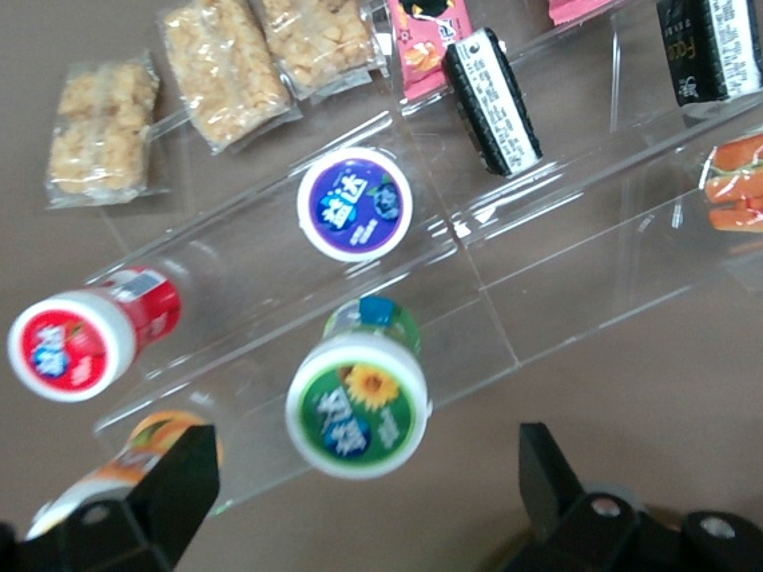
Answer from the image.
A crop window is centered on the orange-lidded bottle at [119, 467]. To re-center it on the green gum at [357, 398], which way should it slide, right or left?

right

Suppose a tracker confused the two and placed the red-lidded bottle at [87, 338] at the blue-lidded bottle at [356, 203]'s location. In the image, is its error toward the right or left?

right

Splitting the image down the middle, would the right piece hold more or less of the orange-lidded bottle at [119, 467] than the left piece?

less

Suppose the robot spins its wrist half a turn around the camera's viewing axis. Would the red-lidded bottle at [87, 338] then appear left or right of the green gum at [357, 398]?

right

